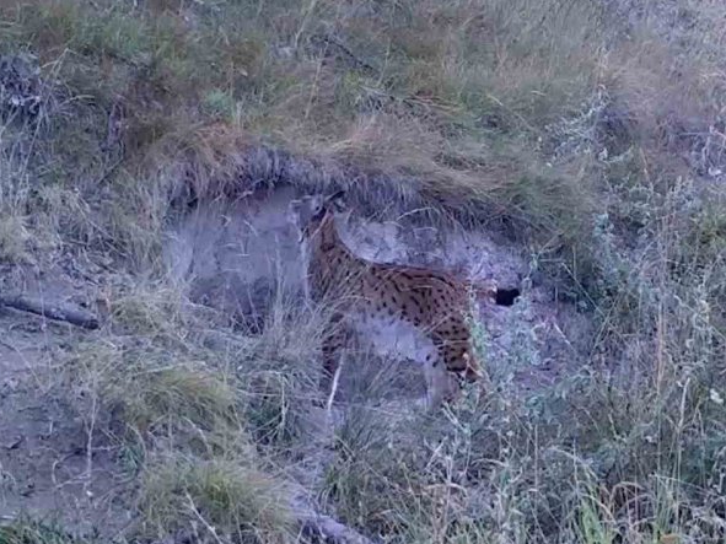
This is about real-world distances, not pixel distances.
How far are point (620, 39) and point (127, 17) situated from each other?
10.1 ft

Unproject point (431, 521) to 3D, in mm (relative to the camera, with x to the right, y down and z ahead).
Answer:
(205, 742, 4048)

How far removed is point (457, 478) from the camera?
4372 mm

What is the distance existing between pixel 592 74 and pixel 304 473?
3500mm

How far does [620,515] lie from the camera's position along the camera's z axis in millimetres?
4339

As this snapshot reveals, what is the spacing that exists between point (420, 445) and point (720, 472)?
1.12 metres

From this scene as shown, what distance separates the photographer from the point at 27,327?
517cm

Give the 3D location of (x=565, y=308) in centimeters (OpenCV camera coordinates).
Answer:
(95, 17, 639)

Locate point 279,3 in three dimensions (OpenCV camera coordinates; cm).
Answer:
(-44, -142, 718)

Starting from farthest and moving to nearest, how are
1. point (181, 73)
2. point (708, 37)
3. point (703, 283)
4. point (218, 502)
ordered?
point (708, 37) → point (181, 73) → point (703, 283) → point (218, 502)

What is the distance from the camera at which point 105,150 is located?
601 cm

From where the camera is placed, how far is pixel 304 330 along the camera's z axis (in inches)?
221

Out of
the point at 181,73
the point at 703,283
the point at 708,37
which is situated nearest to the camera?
the point at 703,283

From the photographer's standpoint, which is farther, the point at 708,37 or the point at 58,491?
the point at 708,37

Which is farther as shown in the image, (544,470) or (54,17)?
(54,17)

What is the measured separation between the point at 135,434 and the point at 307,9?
10.3 ft

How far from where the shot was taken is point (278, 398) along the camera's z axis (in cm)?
517

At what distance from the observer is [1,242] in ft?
17.7

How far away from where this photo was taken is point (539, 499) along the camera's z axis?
4240 millimetres

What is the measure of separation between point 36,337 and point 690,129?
406 centimetres

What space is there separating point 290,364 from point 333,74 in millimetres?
2022

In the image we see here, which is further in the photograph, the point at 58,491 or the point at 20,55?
the point at 20,55

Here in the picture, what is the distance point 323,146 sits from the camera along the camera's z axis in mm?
6325
